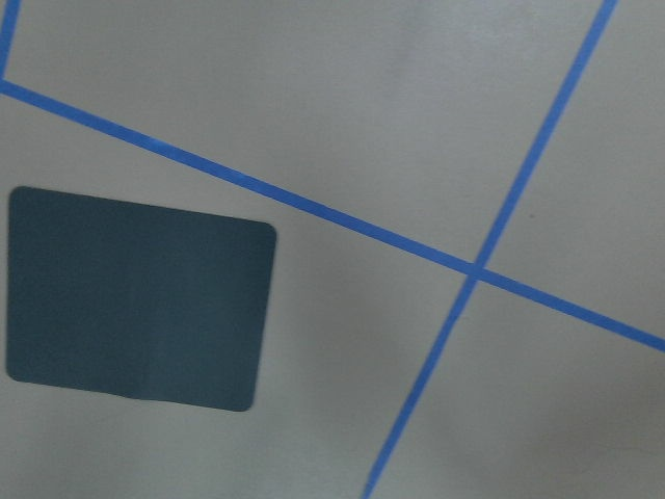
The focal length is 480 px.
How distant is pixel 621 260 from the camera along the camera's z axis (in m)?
0.39

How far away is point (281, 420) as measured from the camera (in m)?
0.42

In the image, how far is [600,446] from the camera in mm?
424

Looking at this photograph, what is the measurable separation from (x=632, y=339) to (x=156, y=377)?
15.83 inches

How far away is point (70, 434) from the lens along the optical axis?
0.42 m

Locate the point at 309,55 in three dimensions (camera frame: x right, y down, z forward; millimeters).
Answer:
(-17, -141, 351)

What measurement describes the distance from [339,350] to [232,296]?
0.327ft

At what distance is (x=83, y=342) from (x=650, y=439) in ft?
1.63

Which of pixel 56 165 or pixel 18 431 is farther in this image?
pixel 18 431

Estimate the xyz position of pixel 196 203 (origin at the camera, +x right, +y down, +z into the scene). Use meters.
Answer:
(-0.106, -0.035, 0.374)

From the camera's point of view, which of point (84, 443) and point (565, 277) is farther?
point (84, 443)

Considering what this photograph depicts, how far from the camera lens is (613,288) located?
39.1 centimetres

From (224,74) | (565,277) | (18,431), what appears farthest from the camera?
(18,431)

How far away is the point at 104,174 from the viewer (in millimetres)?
369

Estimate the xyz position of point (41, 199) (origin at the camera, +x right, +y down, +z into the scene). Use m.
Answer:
(-0.227, -0.038, 0.372)

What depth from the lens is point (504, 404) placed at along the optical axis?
414 mm

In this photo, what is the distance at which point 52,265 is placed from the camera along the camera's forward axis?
38.4cm

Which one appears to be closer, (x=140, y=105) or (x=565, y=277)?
(x=140, y=105)

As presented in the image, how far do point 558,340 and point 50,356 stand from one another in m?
0.43

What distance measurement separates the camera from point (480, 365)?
40.6 cm

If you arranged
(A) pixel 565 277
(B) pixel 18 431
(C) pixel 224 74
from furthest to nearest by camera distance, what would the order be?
(B) pixel 18 431 > (A) pixel 565 277 > (C) pixel 224 74

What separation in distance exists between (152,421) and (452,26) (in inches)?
15.77

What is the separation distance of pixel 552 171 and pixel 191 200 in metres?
0.28
